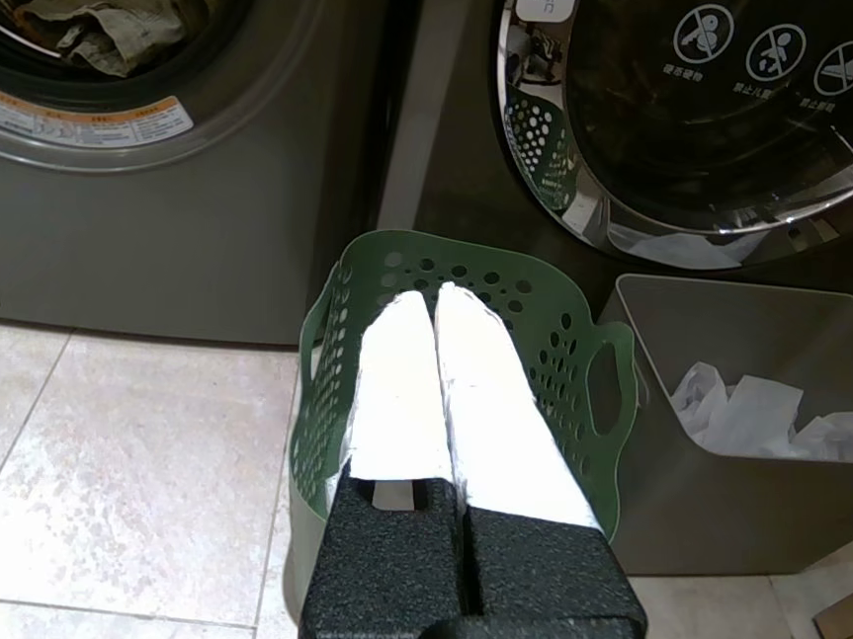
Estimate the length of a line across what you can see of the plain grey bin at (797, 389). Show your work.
Actual size ≈ 36.9 cm
Edges: (797, 289), (797, 570)
Size in pixels = 570 − 289 = 281 px
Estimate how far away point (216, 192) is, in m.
0.769
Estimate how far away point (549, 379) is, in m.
0.740
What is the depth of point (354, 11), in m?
0.633
